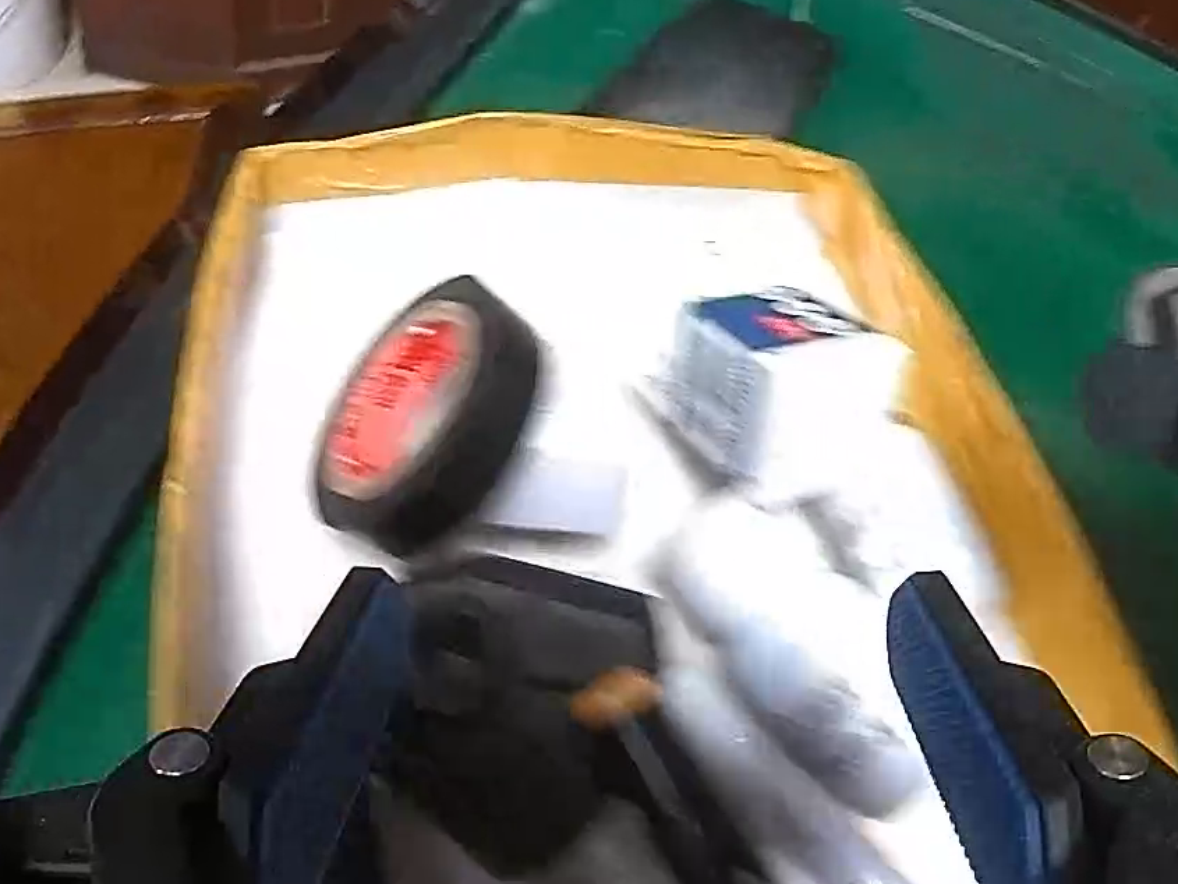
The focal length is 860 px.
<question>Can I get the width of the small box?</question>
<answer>0.048 m</answer>
